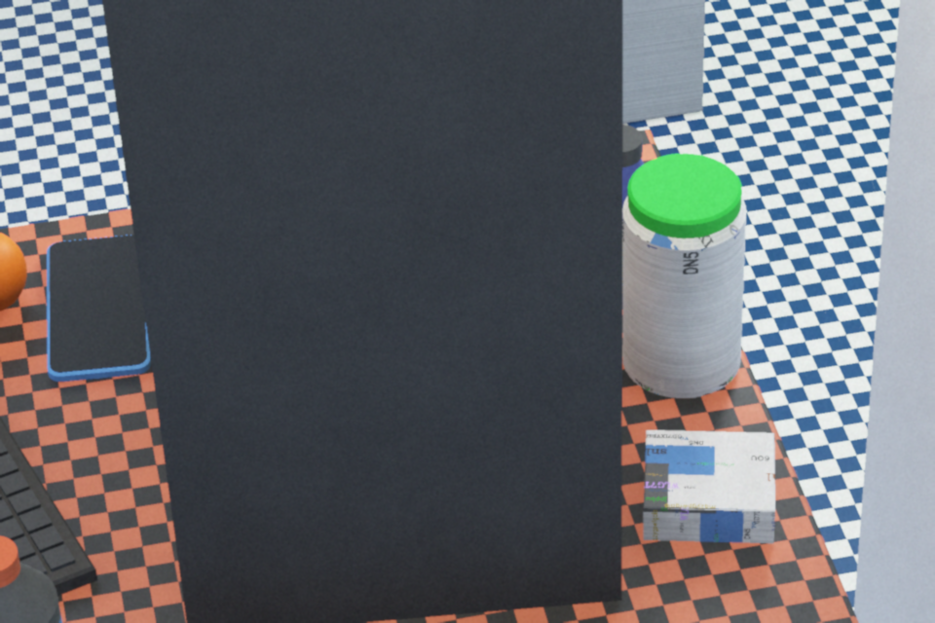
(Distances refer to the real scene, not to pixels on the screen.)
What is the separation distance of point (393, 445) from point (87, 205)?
1.696m

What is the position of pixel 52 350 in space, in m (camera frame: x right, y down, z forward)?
(-0.281, 0.027, 2.023)

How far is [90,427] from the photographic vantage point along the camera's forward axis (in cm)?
197.6

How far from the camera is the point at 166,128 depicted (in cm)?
157.7

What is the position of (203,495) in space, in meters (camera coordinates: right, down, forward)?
(-0.155, 0.108, 1.753)

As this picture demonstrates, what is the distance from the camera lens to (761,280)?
3.243 meters

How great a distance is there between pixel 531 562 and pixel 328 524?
0.129m

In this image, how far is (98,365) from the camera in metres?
2.010

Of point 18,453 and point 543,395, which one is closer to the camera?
point 543,395

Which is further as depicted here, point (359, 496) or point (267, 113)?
point (359, 496)

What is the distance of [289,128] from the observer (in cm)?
158.4

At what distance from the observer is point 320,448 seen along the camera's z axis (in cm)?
173.6

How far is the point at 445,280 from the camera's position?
166.2 centimetres

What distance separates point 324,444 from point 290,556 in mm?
93

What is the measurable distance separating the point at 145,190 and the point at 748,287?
1.701 metres

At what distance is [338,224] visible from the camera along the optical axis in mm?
1629

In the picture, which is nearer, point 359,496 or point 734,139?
point 359,496
